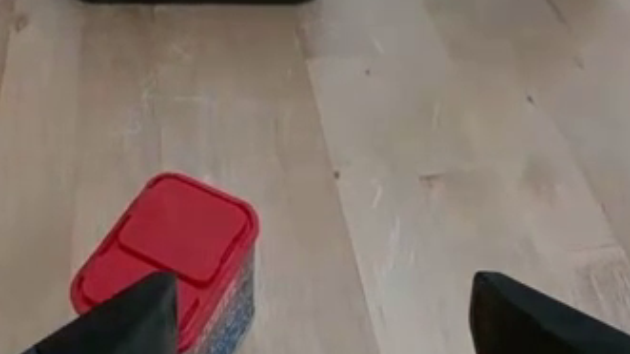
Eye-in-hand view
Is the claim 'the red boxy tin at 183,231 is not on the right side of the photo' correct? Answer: Yes.
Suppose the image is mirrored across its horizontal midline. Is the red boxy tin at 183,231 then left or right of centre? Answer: Left.
